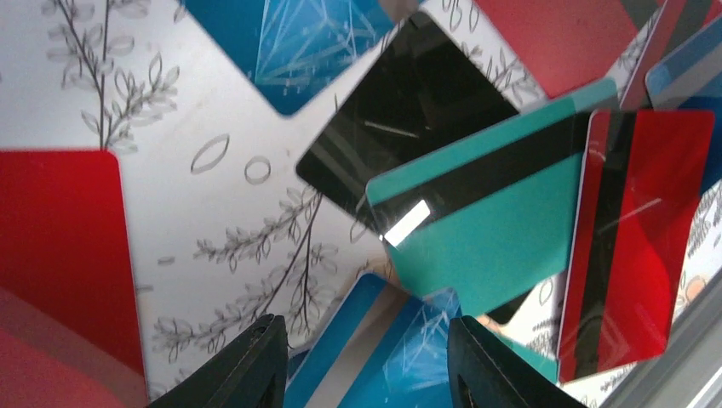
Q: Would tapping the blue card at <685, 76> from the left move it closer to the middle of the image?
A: no
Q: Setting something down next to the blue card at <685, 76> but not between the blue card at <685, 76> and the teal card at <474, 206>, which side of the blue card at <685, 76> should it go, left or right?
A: right
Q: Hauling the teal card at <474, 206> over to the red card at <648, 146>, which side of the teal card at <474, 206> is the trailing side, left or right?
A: left
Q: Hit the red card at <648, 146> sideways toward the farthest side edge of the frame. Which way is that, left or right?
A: left
